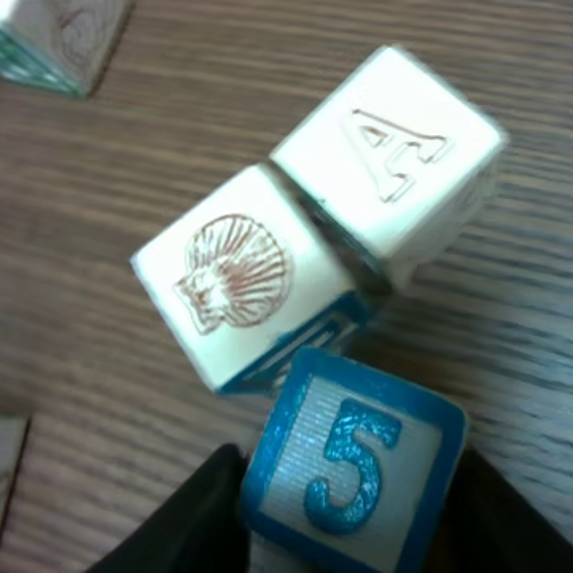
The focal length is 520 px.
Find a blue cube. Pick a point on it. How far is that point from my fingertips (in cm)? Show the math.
Where the fingertips would meet: at (360, 474), depth ~ 9.5 cm
Blue cube: at (346, 484), depth ~ 7.6 cm
Forward = object depth - fingertip depth = 7.6 - 9.5 = -1.9 cm
Right of the fingertips ~ -0.2 cm
Down from the fingertips ~ -0.5 cm
Straight-line distance = sqrt(forward**2 + right**2 + down**2) = sqrt((-1.9)**2 + (-0.2)**2 + (-0.5)**2) = 2.0 cm
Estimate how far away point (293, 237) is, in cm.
9.1
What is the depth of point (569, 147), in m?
0.118
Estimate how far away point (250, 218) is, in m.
0.093
